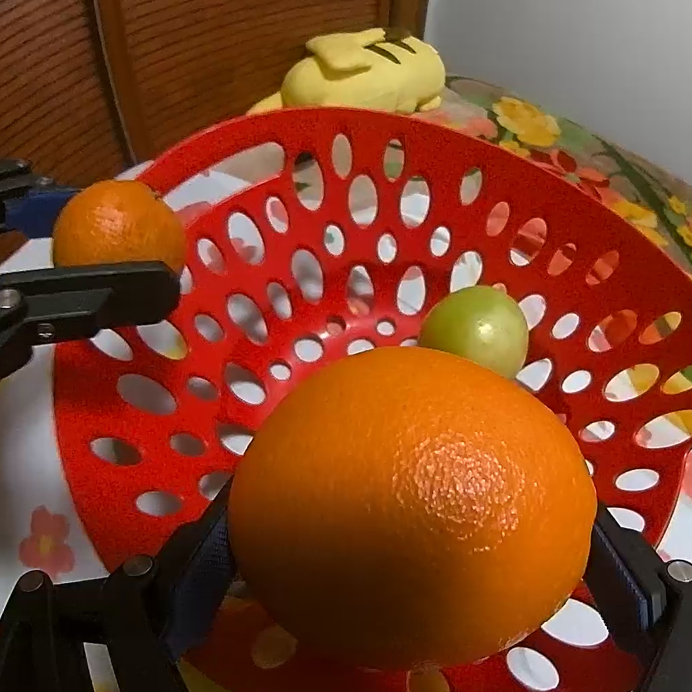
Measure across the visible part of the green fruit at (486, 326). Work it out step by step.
Actual span: about 4.5 cm
Opposite edges: (433, 307), (528, 342)
Span in the image = sqrt((528 - 433)^2 + (342 - 307)^2) = 101 px
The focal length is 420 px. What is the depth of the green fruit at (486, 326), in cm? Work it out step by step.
Depth = focal length * actual span / span in the image = 420 * 4.5 / 101 = 18.7 cm
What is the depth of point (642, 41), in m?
1.092
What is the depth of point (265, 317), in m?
0.196
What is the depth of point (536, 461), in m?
0.075
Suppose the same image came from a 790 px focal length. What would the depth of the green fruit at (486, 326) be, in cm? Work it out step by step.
Depth = focal length * actual span / span in the image = 790 * 4.5 / 101 = 35.2 cm
